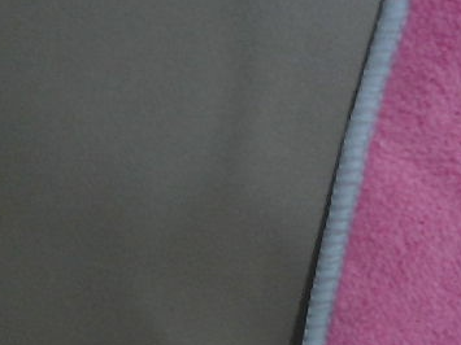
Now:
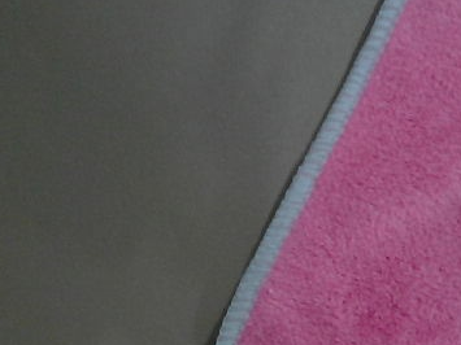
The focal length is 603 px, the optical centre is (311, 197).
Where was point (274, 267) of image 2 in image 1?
[381, 115]
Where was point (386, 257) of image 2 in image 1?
out of view
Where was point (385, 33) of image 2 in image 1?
out of view
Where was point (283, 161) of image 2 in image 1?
out of view
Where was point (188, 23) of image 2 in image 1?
out of view
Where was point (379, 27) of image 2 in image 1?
out of view
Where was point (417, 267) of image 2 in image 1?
out of view
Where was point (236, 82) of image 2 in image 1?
out of view
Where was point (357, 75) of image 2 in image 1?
out of view
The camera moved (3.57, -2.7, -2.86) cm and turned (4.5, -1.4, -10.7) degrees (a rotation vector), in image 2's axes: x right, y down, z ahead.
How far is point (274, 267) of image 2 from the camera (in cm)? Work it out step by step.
Match in image 1: (381, 115)
Lens distortion: small
Without the rotation = (381, 115) rotated by (-4.5, 1.4, 10.7) degrees = (405, 178)
Disparity in x = 405 - 274 = 131 px
Pixels from centre = 405 - 311 = 94 px
Depth = (focal length * move right - pixels from centre * move ahead) / disparity = (603 * 3.57 - 94 * (-2.86)) / 131 = (2152.71 - (-268.84)) / 131 = 2421.55 / 131 = 18.5 cm
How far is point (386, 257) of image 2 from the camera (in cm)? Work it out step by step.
Match in image 1: out of view, so can't triangulate
Estimated depth ≈ 19.5 cm
